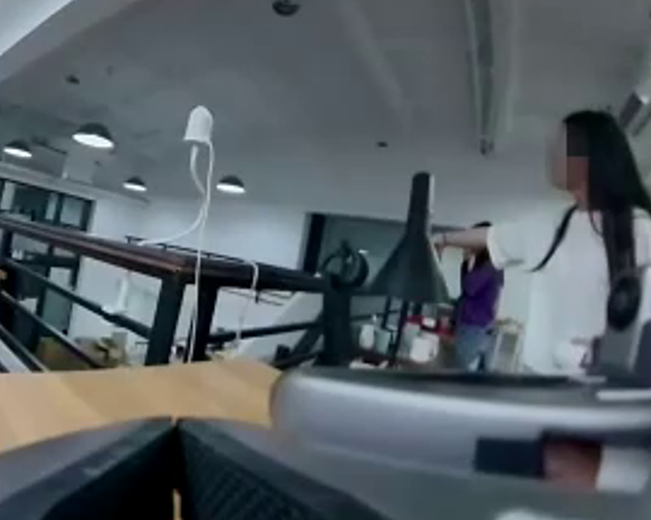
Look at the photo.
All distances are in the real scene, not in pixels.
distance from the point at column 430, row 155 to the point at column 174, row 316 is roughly 5.39 m
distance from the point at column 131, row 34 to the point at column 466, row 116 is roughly 4.36 m
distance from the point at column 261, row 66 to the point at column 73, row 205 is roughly 3.56 m
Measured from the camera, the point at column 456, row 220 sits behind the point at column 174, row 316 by 4.68 m.
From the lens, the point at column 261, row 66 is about 3.92 m away.
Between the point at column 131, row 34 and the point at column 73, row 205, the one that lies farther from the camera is the point at column 73, row 205.
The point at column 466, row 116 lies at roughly 5.02 m from the camera.
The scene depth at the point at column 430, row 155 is 5.61 m.
